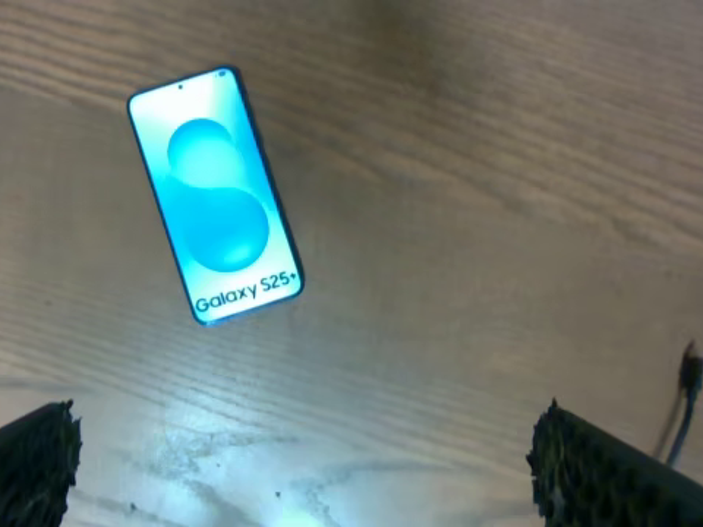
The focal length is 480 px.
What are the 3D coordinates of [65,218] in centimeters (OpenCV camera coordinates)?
(-18.8, -3.0, 29.6)

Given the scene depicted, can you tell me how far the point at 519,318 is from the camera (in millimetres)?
335

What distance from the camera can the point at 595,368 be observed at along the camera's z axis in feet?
1.122

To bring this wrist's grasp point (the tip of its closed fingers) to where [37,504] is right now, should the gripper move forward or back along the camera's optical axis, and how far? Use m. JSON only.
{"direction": "back", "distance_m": 0.017}

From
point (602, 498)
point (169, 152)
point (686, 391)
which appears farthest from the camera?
point (686, 391)

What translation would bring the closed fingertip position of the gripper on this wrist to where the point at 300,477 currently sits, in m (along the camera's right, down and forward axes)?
(-0.024, 0.109, 0.219)

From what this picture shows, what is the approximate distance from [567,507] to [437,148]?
10.70 inches

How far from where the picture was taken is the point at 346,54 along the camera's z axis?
1.059ft

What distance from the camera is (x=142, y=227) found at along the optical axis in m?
0.303

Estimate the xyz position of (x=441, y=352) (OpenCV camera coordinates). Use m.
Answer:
(0.060, 0.060, 0.328)

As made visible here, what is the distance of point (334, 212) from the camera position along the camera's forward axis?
32.0 centimetres

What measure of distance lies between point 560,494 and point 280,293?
233mm

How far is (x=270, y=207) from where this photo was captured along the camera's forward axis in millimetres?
305

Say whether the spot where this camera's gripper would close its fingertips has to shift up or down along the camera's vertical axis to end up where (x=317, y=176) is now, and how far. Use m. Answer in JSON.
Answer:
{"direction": "up", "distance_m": 0.092}

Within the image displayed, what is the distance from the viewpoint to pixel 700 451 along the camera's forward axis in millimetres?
351

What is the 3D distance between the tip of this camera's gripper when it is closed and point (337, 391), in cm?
22.9

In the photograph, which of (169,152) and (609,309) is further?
(609,309)

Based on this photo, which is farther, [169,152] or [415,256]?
[415,256]

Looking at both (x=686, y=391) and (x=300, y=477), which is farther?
(x=686, y=391)

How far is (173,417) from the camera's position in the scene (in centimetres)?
30.4

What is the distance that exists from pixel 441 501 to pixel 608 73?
1.039ft

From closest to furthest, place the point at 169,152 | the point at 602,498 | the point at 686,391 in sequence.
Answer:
the point at 602,498, the point at 169,152, the point at 686,391

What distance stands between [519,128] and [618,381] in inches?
7.41

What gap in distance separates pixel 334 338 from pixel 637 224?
225 mm

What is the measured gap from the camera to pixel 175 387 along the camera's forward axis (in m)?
0.304

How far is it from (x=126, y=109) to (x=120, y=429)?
210mm

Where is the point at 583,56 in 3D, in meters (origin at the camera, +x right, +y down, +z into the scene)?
(0.160, -0.144, 0.344)
